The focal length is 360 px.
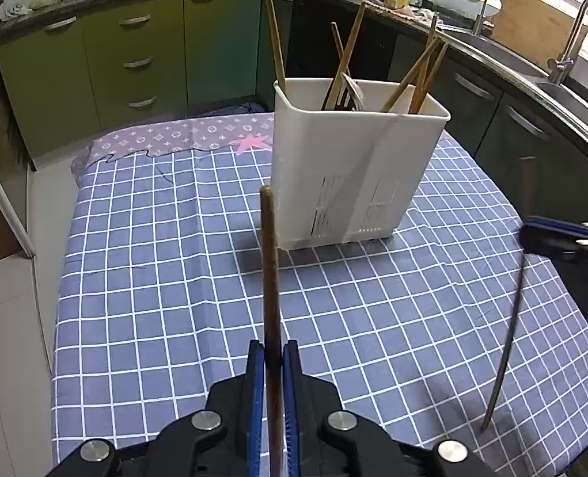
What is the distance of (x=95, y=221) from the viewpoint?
35.4 cm

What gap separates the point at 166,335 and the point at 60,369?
102 millimetres

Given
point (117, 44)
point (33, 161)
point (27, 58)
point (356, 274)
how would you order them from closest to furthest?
point (356, 274) < point (27, 58) < point (117, 44) < point (33, 161)

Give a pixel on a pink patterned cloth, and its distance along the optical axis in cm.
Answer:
[158,138], 47.0 cm

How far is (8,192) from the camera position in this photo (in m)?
1.00

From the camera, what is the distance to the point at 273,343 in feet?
0.39

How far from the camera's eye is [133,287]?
306 mm

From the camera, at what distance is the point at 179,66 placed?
154.8 centimetres

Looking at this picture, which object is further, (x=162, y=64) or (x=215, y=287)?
(x=162, y=64)

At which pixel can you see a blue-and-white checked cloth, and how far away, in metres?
(171,256), 0.335 metres

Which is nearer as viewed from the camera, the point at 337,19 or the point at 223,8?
the point at 337,19

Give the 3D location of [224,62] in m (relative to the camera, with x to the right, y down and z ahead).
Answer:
(-0.344, -0.928, 1.669)

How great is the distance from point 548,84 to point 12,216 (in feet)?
6.13

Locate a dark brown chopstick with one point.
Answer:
[269, 263]

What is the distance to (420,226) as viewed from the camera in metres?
0.41

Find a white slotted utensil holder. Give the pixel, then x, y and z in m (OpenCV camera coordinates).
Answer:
(355, 164), at (0.050, -0.061, 0.285)

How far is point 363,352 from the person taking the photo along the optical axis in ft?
0.96

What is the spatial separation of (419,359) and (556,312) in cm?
22.4

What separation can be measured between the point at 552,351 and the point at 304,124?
0.36m

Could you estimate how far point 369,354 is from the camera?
0.954ft

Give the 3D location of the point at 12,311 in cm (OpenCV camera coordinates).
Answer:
(-101.2, 24.5, 96.0)
